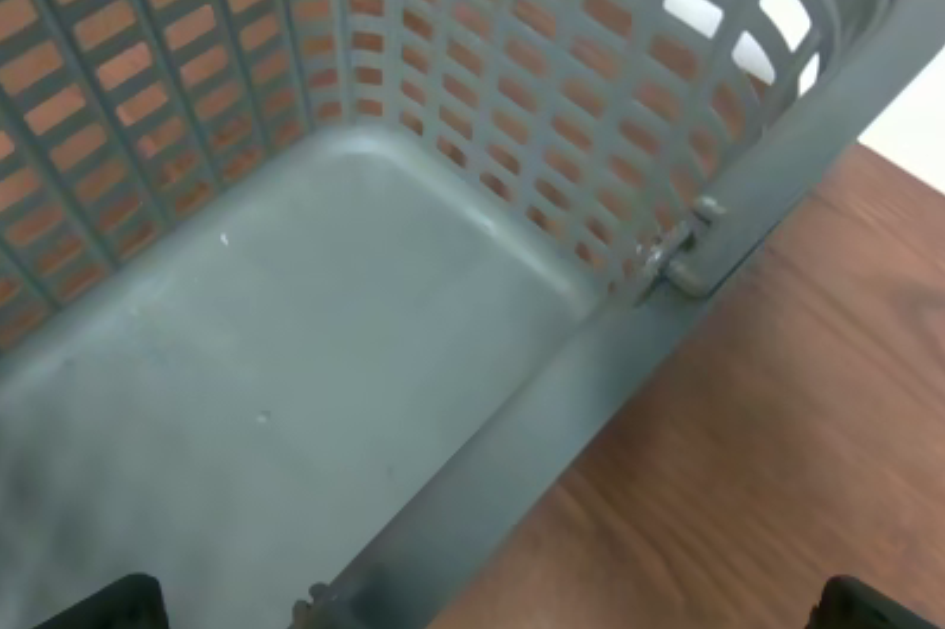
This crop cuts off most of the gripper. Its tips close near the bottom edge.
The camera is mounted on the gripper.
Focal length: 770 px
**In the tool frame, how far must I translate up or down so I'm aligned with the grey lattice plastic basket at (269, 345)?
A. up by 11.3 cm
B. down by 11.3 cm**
B

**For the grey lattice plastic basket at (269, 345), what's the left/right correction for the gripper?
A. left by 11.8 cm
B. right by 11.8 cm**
A

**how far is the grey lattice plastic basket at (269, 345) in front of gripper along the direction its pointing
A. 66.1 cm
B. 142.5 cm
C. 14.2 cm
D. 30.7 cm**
D

